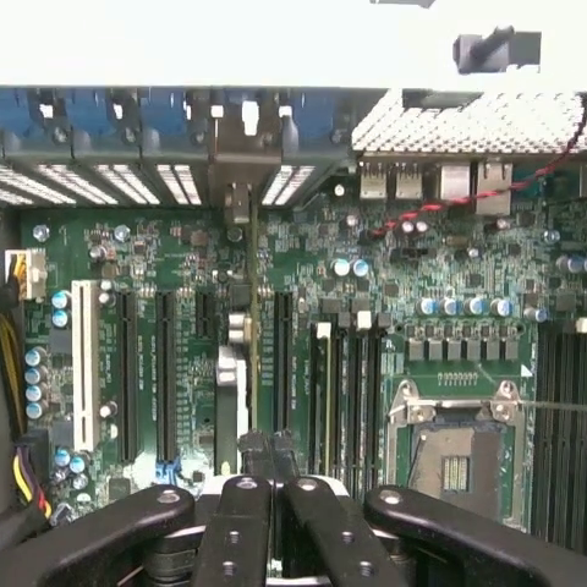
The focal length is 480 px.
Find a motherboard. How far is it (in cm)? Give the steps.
Location: (184, 329)
Endpoints: (26, 342), (540, 348)
Size in pixels = √((540 - 26)² + (348 - 342)²) = 514 px
True size ≈ 27.7 cm
Depth = focal length × true size / size in pixels = 480 × 27.7 / 514 = 25.9 cm
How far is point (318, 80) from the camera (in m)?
0.102
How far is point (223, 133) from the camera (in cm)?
14.3
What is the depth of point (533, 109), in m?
0.162
